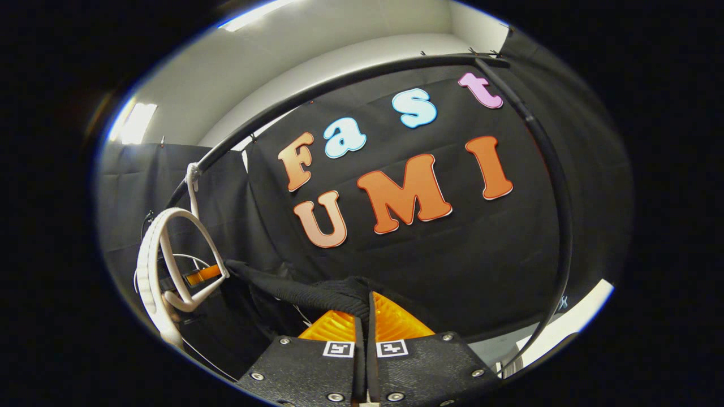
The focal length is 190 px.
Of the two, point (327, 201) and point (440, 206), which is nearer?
point (440, 206)

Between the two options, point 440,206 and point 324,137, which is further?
point 324,137

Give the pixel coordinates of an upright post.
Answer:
(565, 215)

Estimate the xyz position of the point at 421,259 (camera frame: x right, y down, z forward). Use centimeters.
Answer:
(27.9, 28.4, 81.1)

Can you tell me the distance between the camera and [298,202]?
1.027 m

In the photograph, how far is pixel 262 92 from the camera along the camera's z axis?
5.356 feet

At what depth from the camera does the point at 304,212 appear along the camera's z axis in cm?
101.3

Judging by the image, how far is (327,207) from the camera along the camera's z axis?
94.5 cm

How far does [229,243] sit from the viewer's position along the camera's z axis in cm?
90.2

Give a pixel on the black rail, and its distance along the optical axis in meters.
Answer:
(339,79), 0.150 meters

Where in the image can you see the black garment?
(294, 289)

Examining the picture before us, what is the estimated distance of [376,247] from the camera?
879mm

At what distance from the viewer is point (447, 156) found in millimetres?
726

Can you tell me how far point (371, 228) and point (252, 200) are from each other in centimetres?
93.2

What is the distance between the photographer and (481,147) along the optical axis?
66.6 cm

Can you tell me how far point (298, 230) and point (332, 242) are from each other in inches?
10.05

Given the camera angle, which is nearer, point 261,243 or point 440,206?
point 440,206

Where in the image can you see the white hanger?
[169, 265]

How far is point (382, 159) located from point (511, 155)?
654 mm

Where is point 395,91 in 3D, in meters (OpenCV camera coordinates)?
(0.173, -0.724, 0.786)

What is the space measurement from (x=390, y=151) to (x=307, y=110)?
2.258 feet
